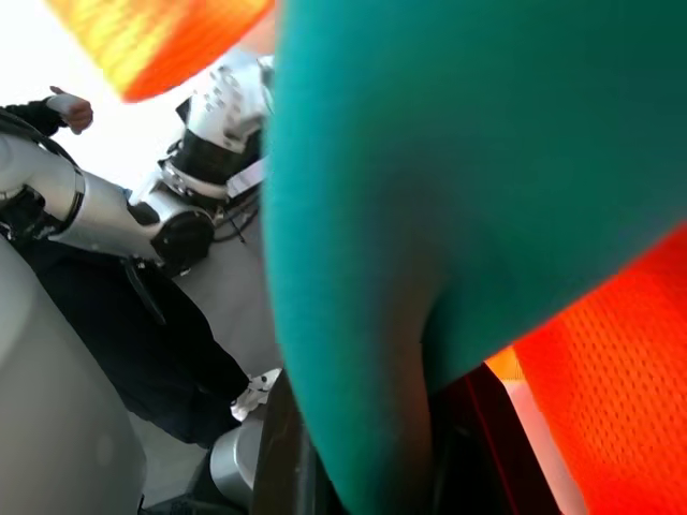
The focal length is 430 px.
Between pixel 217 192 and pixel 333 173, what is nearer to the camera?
pixel 333 173

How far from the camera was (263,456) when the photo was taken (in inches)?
2.50

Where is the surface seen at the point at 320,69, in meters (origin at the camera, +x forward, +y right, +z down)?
(0.045, -0.002, -0.020)

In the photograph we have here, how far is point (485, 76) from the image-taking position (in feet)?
0.16

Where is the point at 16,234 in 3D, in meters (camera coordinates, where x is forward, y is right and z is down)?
(0.282, -0.217, -0.015)

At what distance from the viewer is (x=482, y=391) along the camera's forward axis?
65 millimetres

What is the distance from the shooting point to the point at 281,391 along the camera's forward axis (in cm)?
6.8

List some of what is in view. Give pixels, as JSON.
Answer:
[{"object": "teal strap", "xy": [451, 192]}]

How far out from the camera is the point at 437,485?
60 mm

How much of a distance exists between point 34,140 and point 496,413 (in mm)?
355

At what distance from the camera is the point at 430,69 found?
0.159 feet

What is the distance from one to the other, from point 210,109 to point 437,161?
316 millimetres

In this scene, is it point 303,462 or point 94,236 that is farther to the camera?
point 94,236

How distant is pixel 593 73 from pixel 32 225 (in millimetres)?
342

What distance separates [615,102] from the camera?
5.2cm

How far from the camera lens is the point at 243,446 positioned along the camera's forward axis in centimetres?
37.1

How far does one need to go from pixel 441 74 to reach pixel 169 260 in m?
0.35

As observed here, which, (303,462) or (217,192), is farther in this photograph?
(217,192)
